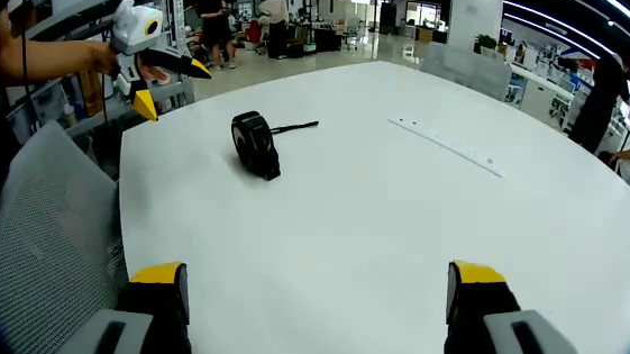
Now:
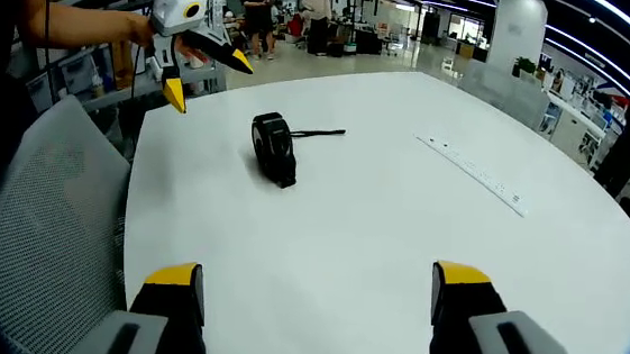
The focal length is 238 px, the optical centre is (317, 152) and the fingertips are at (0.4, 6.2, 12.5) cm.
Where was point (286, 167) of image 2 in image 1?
[269, 160]
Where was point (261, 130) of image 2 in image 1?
[241, 129]
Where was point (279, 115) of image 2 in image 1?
[256, 113]
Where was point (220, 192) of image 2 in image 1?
[208, 193]
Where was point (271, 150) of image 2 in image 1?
[253, 145]
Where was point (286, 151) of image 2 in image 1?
[268, 145]
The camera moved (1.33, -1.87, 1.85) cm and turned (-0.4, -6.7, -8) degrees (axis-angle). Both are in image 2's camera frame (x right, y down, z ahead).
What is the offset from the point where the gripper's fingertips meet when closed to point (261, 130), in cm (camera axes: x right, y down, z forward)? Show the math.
Match in image 1: (241, 129)
Lens distortion: too large to triangulate
Estimated depth ~ 33.5 cm
Right of the camera ~ -8.2 cm
Down from the camera ~ -3.2 cm
From the fingertips = (right, down, depth) - fingertips = (-8.2, -3.2, 33.5) - (0.4, 6.2, 12.5) = (-8.6, -9.4, 21.0) cm
Would closing now pinch that exact spot? no
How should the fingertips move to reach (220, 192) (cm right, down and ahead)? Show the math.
Match in image 1: (208, 193)
Lens distortion: too large to triangulate
Estimated depth ~ 32.4 cm
Right of the camera ~ -14.2 cm
Down from the camera ~ 5.8 cm
From the fingertips = (right, down, depth) - fingertips = (-14.2, 5.8, 32.4) - (0.4, 6.2, 12.5) = (-14.6, -0.4, 19.9) cm
Would closing now pinch that exact spot? no
